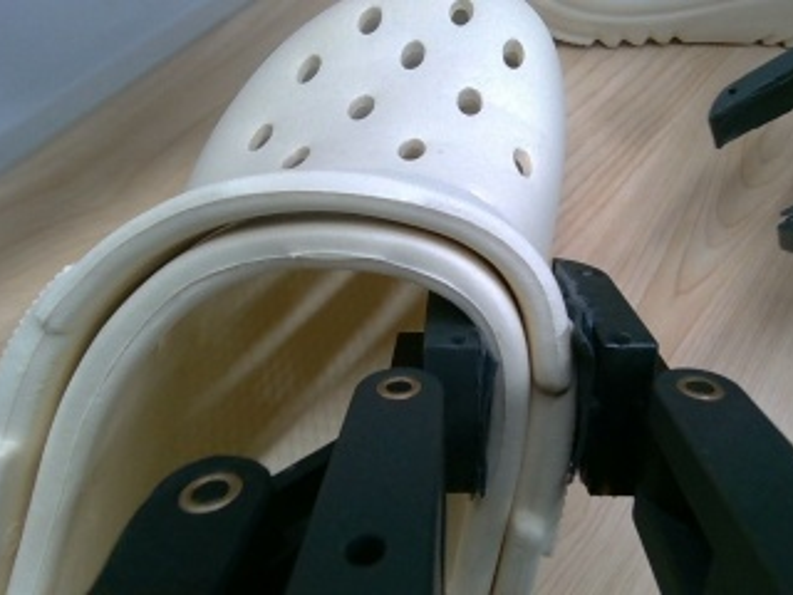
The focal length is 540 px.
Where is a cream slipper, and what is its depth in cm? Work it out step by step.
Pixel: (152, 321)
Opposite edges: (39, 298), (559, 295)
Apparent size = √((559 - 39)² + (298 - 295)²) = 520 px
Actual size ≈ 7.7 cm
Distance = focal length · actual size / apparent size = 540 · 7.7 / 520 = 8.0 cm
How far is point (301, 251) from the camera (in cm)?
7.9
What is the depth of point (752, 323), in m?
0.222
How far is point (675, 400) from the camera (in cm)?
7.1
